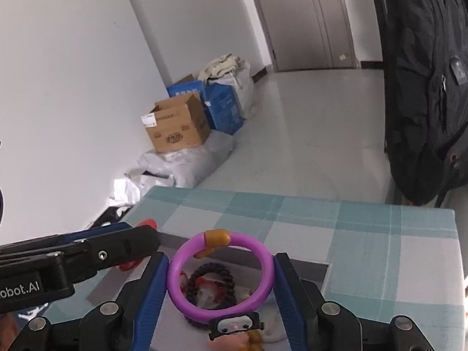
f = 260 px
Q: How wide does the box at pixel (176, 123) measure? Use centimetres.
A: About 28.9 cm, judging by the image.
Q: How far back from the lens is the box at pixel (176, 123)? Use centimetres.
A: 113.6 cm, roughly.
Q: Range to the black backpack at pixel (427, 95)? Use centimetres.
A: 25.7 cm, roughly.
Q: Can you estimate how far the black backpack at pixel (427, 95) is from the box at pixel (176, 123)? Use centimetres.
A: My estimate is 102.6 cm.
